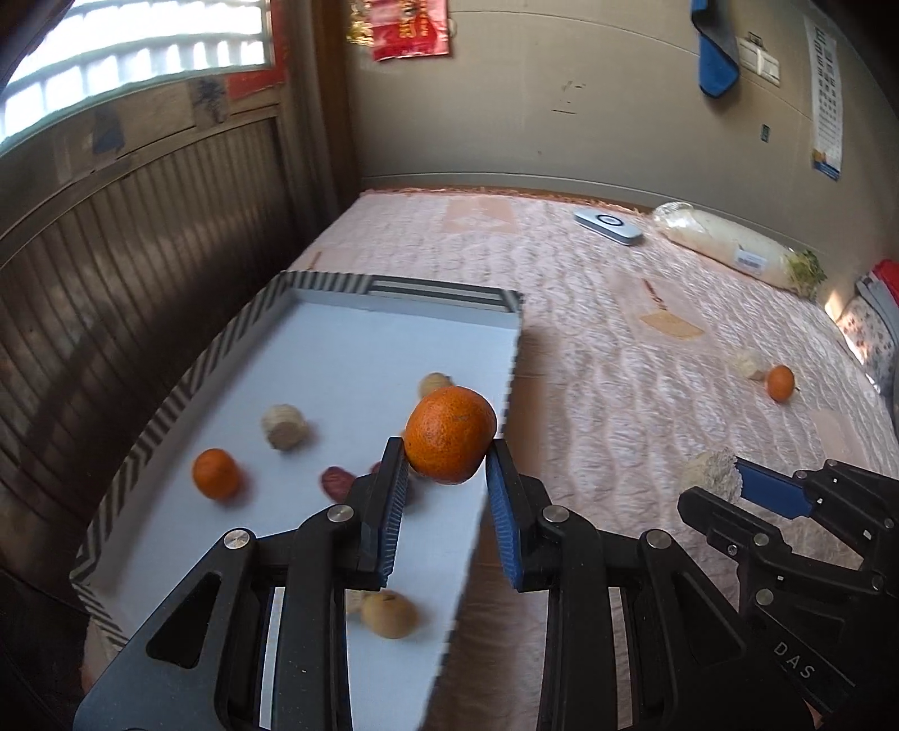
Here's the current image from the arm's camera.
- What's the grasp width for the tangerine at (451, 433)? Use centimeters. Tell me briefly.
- From the image, the width of the tangerine at (451, 433) is estimated at 2.7 centimeters.
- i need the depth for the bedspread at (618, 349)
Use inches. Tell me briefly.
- The depth of the bedspread at (618, 349) is 10.3 inches.
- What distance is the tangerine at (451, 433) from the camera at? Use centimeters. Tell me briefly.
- Along the camera's viewing axis, the tangerine at (451, 433) is 10.4 centimeters out.
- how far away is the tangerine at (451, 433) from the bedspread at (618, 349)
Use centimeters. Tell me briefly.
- The tangerine at (451, 433) lies at a distance from the bedspread at (618, 349) of about 21.5 centimeters.
